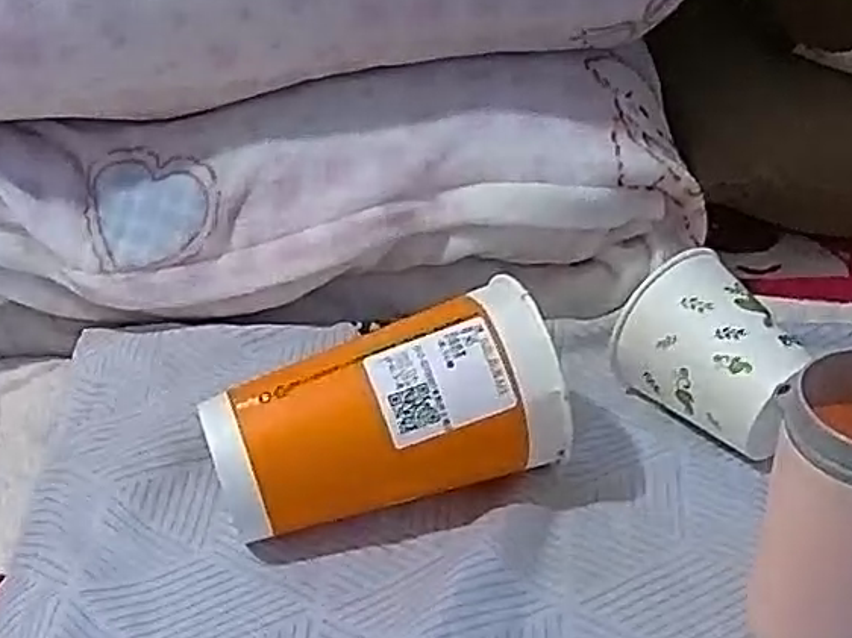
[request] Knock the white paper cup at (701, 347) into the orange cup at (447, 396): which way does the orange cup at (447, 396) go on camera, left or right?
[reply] left
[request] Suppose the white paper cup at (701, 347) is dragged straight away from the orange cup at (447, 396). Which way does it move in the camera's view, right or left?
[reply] right
